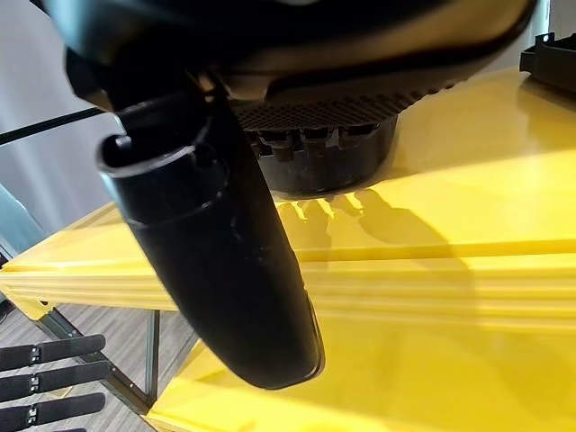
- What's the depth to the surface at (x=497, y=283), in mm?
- 118 mm
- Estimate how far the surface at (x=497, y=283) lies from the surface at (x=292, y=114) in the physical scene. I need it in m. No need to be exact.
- 0.12 m
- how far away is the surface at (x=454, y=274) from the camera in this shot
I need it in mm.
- 122 mm
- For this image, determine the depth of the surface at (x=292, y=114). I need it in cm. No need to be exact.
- 7 cm
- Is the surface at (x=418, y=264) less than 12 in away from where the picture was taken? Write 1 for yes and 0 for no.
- 1
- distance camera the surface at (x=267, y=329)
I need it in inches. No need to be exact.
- 3 in
